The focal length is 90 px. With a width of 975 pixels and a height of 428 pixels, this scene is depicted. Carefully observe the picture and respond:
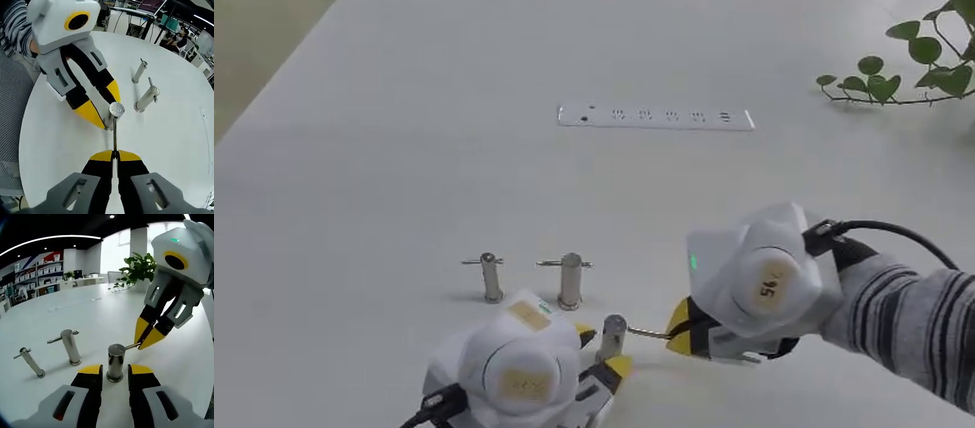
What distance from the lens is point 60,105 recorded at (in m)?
0.171

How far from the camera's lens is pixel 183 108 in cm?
22.1

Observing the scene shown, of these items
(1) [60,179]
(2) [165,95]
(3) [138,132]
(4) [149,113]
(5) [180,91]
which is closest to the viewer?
(1) [60,179]

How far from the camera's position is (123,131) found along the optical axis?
0.166m

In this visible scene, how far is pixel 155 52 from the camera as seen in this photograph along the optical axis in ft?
1.183

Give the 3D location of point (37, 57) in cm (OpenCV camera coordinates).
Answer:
(-8.4, -6.0, 7.8)

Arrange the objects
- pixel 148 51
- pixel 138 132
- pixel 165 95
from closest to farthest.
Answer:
1. pixel 138 132
2. pixel 165 95
3. pixel 148 51

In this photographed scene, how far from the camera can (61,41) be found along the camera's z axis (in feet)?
0.263

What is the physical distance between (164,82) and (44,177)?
0.389 meters

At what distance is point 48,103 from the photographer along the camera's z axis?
0.169 meters

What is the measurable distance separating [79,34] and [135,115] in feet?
0.564

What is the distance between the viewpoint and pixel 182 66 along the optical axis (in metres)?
0.379

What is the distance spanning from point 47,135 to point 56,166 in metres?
0.057

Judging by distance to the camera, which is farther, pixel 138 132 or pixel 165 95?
pixel 165 95

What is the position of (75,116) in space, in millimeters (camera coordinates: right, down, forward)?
(-57, 17, 166)

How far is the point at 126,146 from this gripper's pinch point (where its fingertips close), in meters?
0.041

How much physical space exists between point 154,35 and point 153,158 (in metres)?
2.203

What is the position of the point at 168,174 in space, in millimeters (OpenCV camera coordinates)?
(132, 146, 130)

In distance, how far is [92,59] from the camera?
0.119 m

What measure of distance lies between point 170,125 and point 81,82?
23.6cm

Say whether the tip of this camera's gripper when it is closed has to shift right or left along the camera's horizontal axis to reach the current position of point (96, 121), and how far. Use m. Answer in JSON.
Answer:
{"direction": "left", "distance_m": 0.021}

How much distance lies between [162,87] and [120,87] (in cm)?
13.8

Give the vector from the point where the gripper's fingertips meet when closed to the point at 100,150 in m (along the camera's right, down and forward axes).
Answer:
(-0.019, 0.007, 0.021)

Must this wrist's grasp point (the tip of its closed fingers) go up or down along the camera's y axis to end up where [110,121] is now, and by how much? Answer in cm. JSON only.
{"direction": "up", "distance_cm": 4.2}

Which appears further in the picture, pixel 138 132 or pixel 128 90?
pixel 128 90

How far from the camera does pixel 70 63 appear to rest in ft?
0.754

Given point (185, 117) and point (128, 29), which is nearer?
point (185, 117)
